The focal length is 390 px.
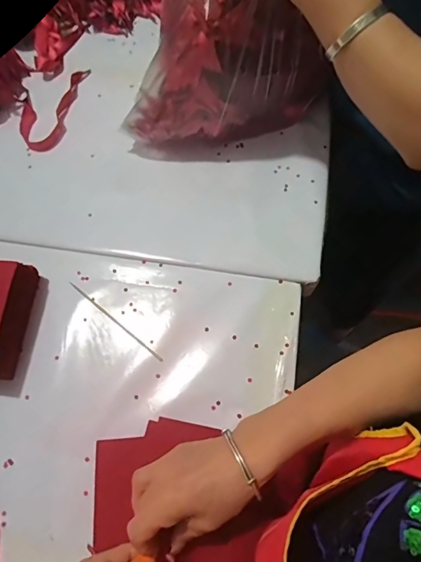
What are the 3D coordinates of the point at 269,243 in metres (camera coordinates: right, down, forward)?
(0.080, -0.052, 0.536)

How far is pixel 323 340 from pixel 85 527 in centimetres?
104.9

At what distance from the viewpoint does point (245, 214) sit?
549 mm

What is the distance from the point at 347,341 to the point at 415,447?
117.5 centimetres

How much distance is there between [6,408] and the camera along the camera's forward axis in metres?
0.484

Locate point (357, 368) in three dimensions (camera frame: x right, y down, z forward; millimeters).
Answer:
(125, 74, 334)

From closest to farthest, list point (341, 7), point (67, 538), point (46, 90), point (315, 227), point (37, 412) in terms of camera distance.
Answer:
point (341, 7)
point (67, 538)
point (37, 412)
point (315, 227)
point (46, 90)

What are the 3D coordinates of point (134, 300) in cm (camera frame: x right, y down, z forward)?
(-10.1, 2.5, 52.3)

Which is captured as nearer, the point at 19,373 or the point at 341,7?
the point at 341,7

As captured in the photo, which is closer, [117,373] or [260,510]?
[260,510]

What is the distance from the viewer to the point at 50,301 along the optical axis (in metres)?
0.528

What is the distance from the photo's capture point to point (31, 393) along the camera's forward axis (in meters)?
0.487

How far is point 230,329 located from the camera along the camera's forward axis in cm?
50.1

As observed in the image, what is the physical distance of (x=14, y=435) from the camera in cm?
47.5

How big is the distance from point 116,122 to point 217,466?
20.78 inches

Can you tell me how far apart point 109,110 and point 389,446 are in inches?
23.83

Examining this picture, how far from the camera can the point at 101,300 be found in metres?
0.525

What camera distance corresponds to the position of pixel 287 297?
51.7 cm

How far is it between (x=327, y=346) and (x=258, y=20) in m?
1.098

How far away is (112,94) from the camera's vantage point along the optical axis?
2.125 feet

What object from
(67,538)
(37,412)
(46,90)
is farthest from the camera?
(46,90)

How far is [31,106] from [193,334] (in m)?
0.463

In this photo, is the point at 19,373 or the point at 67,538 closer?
the point at 67,538
